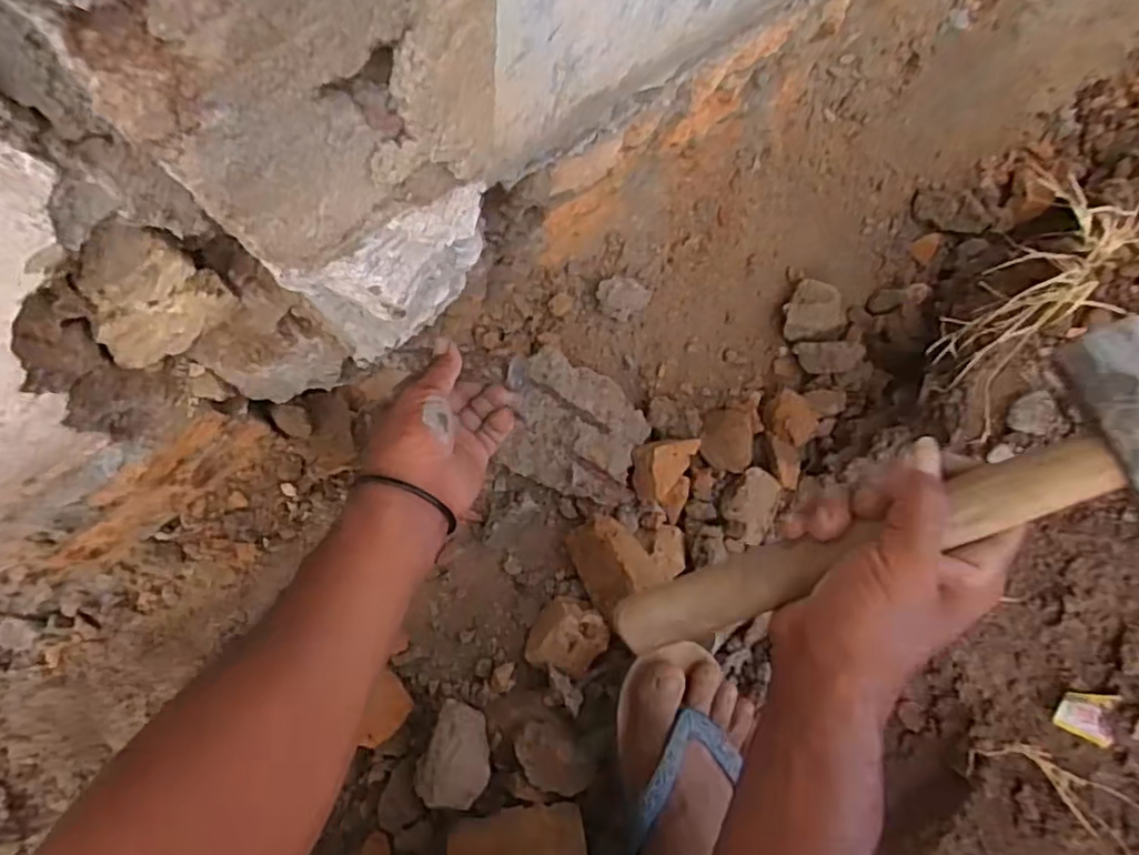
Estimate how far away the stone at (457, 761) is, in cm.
55.6
